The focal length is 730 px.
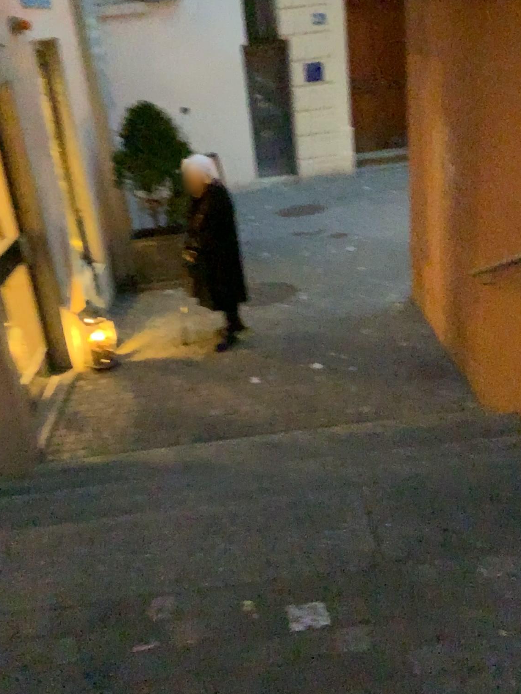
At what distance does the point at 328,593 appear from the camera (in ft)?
6.45

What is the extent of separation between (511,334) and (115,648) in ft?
8.56

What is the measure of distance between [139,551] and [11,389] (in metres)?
2.09

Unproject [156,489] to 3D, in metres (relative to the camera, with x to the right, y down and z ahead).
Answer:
(-0.39, 0.53, 2.77)

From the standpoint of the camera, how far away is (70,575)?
215cm

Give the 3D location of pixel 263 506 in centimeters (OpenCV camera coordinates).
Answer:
(1, 52, 239)

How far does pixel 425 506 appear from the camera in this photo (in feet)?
7.48

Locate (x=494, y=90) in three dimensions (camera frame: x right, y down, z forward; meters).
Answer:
(1.17, -1.29, 3.56)

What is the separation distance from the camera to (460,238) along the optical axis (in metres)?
4.44

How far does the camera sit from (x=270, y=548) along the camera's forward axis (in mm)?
2169

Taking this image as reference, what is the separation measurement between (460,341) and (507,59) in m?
1.91

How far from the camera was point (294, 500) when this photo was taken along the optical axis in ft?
7.87

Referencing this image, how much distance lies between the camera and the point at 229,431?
4382 millimetres

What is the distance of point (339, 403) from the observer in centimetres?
471

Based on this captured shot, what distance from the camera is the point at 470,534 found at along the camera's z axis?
2127 millimetres

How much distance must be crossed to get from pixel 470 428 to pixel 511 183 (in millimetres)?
1204

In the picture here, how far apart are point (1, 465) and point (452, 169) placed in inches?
123

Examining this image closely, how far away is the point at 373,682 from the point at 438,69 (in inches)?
154
